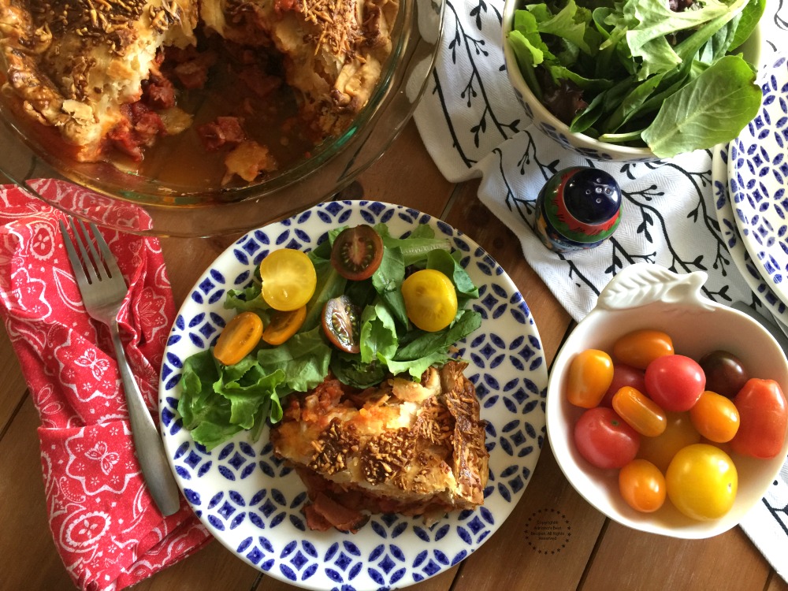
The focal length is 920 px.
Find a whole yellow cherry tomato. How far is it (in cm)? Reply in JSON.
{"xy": [702, 481], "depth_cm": 47.5}
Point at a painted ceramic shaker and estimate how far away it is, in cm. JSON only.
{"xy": [577, 209], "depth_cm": 49.6}
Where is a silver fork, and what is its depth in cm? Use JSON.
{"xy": [105, 310], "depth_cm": 51.2}
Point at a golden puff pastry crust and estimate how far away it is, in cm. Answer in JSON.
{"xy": [388, 448], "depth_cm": 48.5}
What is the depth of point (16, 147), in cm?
43.0
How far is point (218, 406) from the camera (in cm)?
50.1
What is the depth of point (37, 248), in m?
0.508
